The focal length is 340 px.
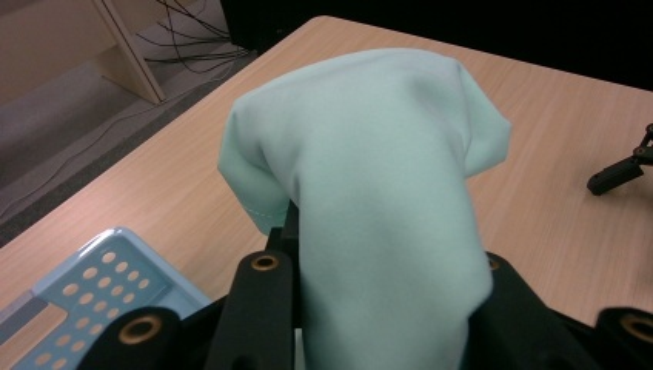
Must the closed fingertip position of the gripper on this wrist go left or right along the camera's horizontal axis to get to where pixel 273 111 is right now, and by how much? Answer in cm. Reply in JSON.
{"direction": "left", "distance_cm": 2.5}

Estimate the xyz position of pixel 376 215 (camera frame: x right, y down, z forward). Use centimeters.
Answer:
(1.0, 0.6, 6.9)

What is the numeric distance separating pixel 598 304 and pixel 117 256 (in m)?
0.372

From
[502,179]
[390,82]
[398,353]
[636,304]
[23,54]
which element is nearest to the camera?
[398,353]

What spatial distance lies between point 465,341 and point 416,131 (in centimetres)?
4.4

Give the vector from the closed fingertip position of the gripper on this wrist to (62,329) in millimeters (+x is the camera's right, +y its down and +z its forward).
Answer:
(-199, 96, 125)

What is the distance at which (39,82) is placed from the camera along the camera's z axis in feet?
4.086

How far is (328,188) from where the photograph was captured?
0.250 feet

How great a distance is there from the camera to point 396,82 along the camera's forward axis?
87mm

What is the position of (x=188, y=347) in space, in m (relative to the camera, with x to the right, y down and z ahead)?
(-0.028, 0.032, 0.067)

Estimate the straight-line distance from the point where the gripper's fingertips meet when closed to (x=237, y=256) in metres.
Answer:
0.228

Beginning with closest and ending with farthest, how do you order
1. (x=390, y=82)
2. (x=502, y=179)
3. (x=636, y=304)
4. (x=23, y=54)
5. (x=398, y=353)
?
(x=398, y=353), (x=390, y=82), (x=636, y=304), (x=502, y=179), (x=23, y=54)

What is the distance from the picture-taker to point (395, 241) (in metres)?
0.067

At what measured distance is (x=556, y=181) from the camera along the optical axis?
1.090 ft

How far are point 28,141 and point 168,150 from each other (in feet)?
5.567

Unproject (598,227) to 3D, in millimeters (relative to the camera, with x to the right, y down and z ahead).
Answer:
(244, 38, 298)

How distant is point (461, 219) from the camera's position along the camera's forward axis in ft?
0.219

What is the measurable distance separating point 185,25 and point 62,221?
2147 millimetres

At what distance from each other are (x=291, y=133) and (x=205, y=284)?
0.254 metres

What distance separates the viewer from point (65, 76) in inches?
75.29

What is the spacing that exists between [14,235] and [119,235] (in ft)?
4.714

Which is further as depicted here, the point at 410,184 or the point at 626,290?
the point at 626,290

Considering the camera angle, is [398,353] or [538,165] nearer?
[398,353]

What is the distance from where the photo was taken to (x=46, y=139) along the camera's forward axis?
157.3 centimetres

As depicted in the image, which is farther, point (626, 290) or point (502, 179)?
point (502, 179)

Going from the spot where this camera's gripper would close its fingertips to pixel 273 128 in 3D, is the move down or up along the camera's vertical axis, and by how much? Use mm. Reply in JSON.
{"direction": "up", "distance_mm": 23}

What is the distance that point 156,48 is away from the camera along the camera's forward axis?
6.479ft
